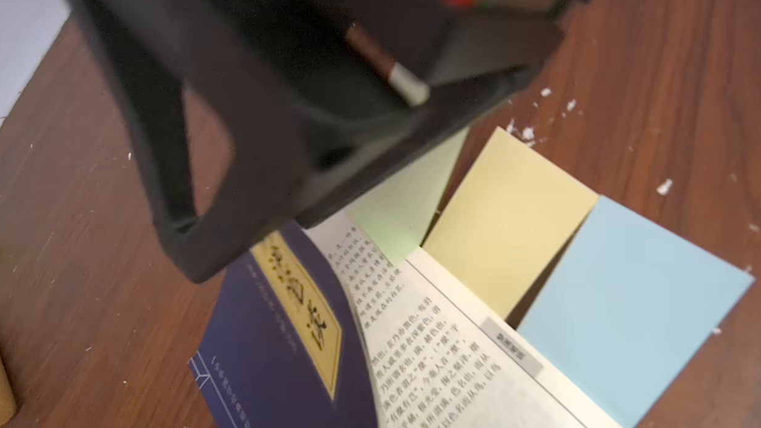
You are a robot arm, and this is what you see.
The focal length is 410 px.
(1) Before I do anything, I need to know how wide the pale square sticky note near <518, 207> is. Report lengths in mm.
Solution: 55 mm
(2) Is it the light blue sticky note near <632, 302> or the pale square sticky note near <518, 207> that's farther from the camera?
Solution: the pale square sticky note
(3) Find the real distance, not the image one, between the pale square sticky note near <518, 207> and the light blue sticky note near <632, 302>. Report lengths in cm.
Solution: 6.2 cm
